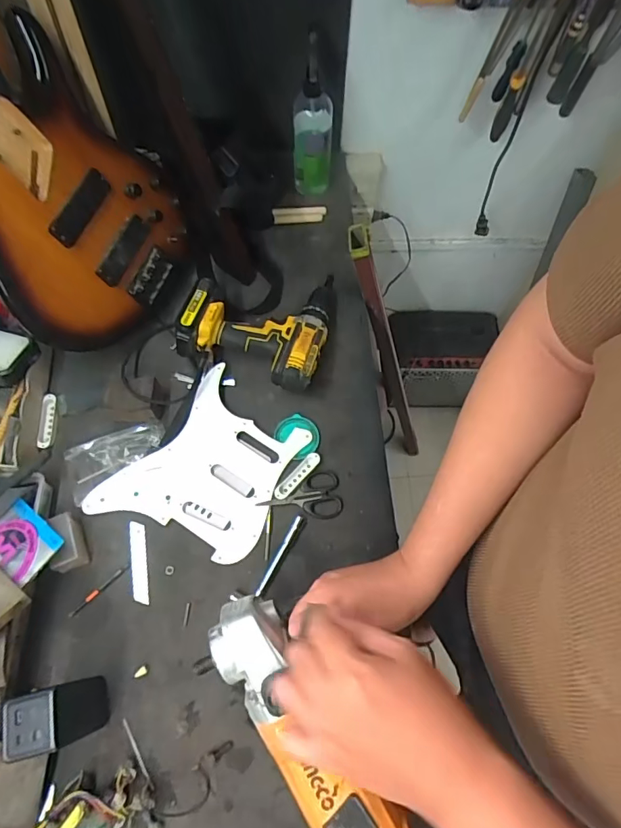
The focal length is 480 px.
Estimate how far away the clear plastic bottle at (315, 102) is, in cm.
79.1
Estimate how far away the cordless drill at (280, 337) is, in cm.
72.7
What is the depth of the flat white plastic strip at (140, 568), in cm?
62.1
